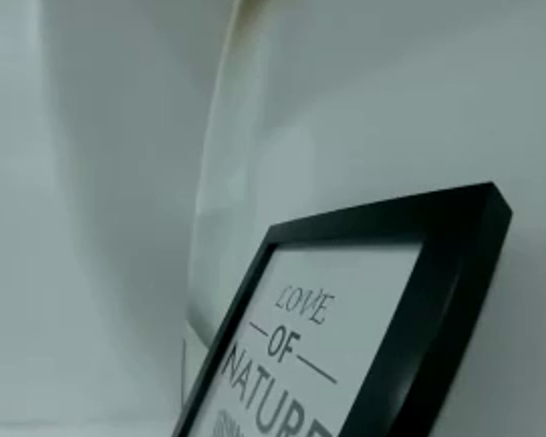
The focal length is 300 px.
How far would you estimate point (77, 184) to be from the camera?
0.726 ft

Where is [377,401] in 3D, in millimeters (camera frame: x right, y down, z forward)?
(32, 57, 80)

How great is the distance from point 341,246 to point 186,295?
17.3 cm

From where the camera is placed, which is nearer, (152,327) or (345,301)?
(345,301)

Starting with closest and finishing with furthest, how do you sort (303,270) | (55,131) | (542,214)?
1. (542,214)
2. (303,270)
3. (55,131)

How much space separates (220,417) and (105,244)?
16.5cm

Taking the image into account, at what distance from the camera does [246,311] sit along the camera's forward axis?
17.1 cm

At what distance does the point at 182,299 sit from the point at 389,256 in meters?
0.201

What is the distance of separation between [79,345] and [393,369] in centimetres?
25.9

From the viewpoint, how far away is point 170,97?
0.791 ft

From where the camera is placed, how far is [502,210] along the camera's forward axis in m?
0.074

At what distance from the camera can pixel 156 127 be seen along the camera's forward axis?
0.239 metres

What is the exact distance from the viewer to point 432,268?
88 millimetres

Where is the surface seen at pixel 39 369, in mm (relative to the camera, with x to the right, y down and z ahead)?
(-209, 117, 215)

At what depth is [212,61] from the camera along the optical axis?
252mm

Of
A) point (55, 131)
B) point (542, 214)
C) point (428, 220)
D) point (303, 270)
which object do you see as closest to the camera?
point (542, 214)

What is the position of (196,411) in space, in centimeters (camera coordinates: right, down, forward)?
(-4.8, 10.9, 15.2)

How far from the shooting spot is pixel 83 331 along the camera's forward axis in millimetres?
229

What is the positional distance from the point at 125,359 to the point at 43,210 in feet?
0.461

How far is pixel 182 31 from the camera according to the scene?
24.0 cm

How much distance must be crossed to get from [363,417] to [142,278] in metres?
0.212

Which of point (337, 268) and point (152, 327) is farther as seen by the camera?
point (152, 327)

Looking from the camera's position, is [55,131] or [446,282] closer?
[446,282]
